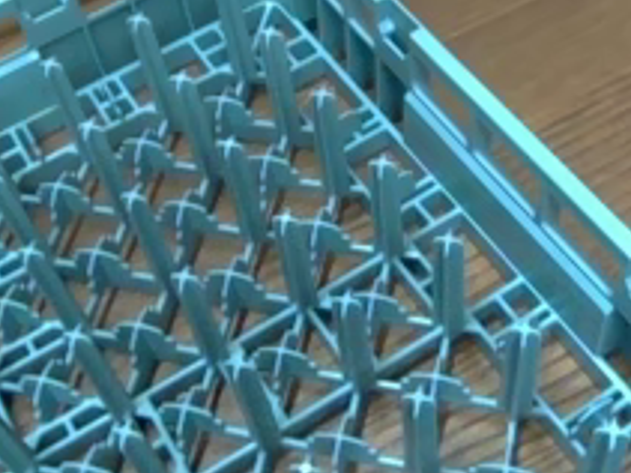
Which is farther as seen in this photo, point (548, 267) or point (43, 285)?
point (43, 285)

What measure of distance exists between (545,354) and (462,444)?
0.210 feet

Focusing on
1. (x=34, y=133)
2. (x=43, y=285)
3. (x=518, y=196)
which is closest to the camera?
(x=518, y=196)

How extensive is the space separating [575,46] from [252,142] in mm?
207

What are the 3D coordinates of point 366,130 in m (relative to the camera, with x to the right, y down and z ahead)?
(0.029, -0.061, 0.560)

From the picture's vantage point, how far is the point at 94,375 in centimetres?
47.4

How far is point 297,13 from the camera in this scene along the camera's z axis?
0.600 m

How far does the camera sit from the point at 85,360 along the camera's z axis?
0.474 meters

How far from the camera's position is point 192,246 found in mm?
532

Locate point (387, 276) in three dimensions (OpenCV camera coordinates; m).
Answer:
(0.037, 0.021, 0.507)

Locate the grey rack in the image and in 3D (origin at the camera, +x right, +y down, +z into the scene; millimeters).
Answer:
(198, 366), at (-58, 65, 486)

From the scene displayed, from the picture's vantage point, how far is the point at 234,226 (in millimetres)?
540

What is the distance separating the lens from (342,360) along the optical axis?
1.556ft

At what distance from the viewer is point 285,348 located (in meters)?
0.484

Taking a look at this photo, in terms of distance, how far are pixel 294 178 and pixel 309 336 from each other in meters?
0.100

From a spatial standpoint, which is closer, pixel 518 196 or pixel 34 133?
pixel 518 196

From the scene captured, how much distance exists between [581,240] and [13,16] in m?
0.328

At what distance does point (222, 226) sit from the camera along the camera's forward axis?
54.0cm
